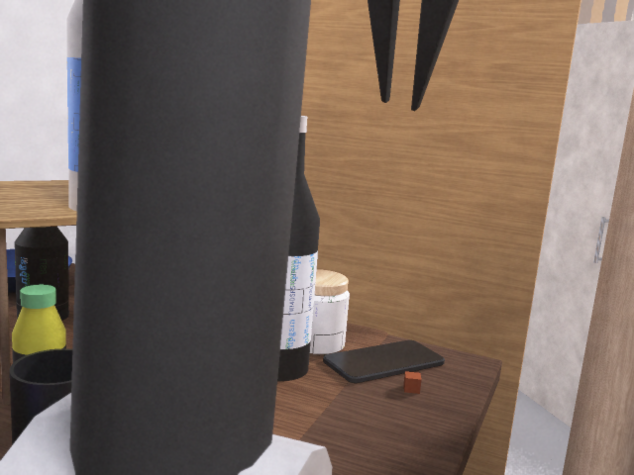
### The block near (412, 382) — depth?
0.749 metres.

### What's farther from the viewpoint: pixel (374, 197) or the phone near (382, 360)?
Pixel (374, 197).

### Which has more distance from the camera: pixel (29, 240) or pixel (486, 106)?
Pixel (486, 106).

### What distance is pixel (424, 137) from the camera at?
1.116 metres.

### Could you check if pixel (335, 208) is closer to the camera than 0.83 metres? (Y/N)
N.

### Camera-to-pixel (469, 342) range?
1.152 metres.

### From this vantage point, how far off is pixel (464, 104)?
1.079 metres.

